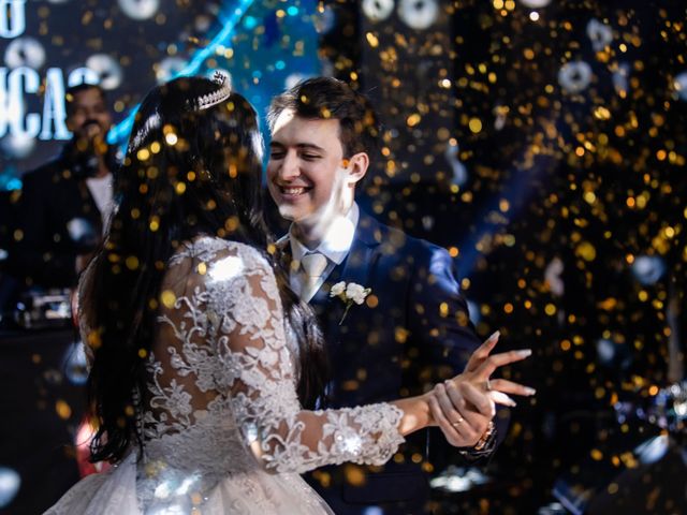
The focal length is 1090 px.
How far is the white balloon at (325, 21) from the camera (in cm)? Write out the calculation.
Opposite edges: (320, 5), (320, 34)
Actual span ≈ 10.5 cm
Span in pixels = 34 - 5 = 29 px
Distance from the camera = focal length × actual span / span in pixels = 1090 × 10.5 / 29 = 394.7 cm
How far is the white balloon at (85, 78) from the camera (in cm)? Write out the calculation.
Opposite edges: (67, 79), (99, 77)
Actual span ≈ 11.3 cm
Span in pixels = √((99 - 67)² + (79 - 77)²) = 32 px
Distance from the camera = focal length × actual span / span in pixels = 1090 × 11.3 / 32 = 384.9 cm
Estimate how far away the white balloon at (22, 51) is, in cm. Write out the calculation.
Opposite edges: (4, 53), (45, 53)
Actual span ≈ 14.6 cm
Span in pixels = 45 - 4 = 41 px
Distance from the camera = focal length × actual span / span in pixels = 1090 × 14.6 / 41 = 388.1 cm
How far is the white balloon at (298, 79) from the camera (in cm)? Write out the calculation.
Opposite edges: (285, 88), (307, 75)
Actual span ≈ 9.4 cm
Span in pixels = √((307 - 285)² + (88 - 75)²) = 26 px
Distance from the camera = focal length × actual span / span in pixels = 1090 × 9.4 / 26 = 394.1 cm
